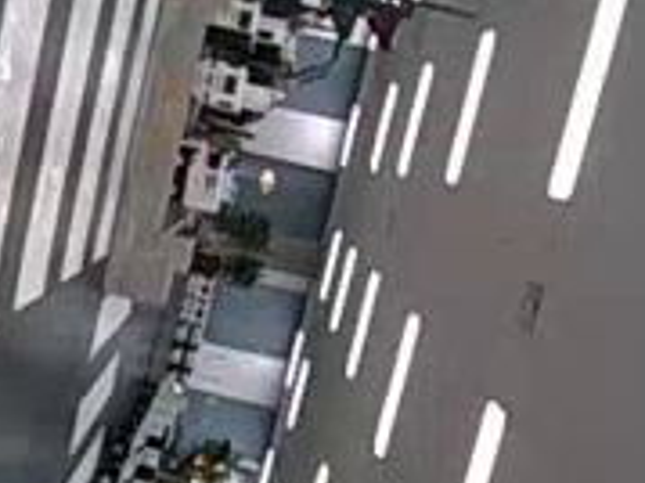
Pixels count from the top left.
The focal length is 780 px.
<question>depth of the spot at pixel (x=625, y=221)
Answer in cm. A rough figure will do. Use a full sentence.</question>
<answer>Measured from the camera, the spot at pixel (x=625, y=221) is 354 cm away.</answer>
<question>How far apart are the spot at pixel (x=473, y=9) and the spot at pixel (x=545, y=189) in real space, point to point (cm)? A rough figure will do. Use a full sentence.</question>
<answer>Measured in 3D, the distance from the spot at pixel (x=473, y=9) to the spot at pixel (x=545, y=189) is 327 cm.</answer>
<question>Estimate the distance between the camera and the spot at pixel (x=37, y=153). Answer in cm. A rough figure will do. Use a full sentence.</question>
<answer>Relative to the camera, the spot at pixel (x=37, y=153) sits at a depth of 379 cm.</answer>
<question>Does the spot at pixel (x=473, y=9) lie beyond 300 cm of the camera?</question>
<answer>Yes</answer>
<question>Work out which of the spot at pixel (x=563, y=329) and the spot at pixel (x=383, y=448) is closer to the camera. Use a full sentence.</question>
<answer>Comparing the spot at pixel (x=563, y=329) and the spot at pixel (x=383, y=448), the smaller distance from the camera belongs to the spot at pixel (x=563, y=329).</answer>
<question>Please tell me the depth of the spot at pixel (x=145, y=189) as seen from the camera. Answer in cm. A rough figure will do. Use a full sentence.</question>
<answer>The distance from the camera to the spot at pixel (x=145, y=189) is 688 cm.</answer>
